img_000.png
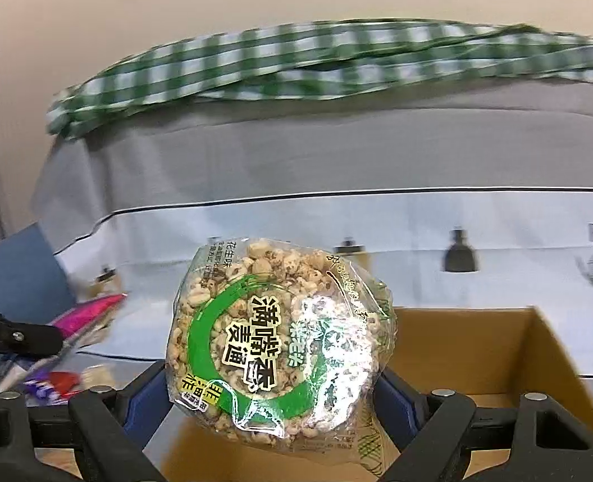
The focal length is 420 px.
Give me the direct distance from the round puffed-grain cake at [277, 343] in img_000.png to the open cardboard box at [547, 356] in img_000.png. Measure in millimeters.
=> 305
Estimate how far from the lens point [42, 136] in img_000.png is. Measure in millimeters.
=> 888
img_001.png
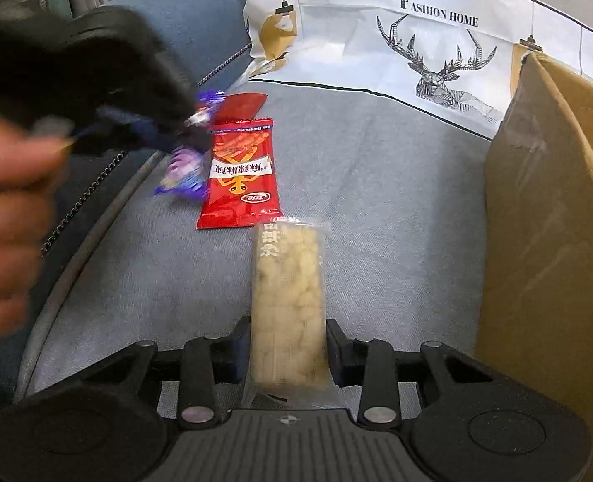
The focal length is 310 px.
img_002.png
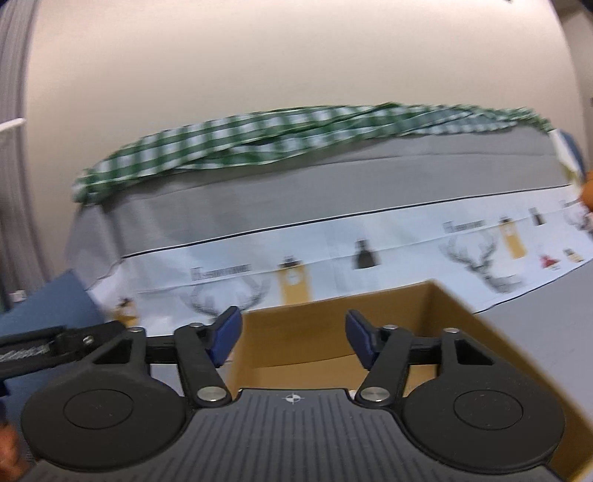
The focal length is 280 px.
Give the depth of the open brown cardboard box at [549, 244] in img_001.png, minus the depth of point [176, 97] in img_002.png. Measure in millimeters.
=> -560
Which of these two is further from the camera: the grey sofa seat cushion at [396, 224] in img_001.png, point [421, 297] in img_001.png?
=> grey sofa seat cushion at [396, 224] in img_001.png
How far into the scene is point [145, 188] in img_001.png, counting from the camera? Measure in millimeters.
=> 278
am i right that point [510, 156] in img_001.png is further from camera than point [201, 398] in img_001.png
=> Yep
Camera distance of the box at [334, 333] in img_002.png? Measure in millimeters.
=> 386
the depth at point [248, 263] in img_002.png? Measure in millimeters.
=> 617
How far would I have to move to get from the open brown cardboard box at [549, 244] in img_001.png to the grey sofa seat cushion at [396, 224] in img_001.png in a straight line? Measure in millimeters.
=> 128
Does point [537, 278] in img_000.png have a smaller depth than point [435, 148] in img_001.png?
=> Nope
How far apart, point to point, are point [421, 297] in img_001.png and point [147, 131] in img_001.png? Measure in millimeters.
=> 206
